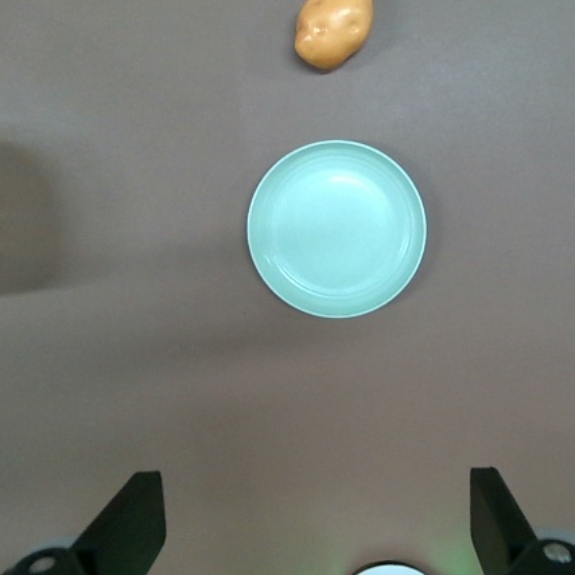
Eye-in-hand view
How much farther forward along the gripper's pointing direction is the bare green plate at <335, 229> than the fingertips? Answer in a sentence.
The fingertips would draw even with the bare green plate at <335, 229> after a forward move of 442 mm.
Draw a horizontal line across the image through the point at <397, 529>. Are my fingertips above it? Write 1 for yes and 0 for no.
1.
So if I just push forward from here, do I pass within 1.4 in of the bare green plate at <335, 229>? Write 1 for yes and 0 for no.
0
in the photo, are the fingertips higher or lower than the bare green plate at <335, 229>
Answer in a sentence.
In the photo, the fingertips appear lower than the bare green plate at <335, 229>.
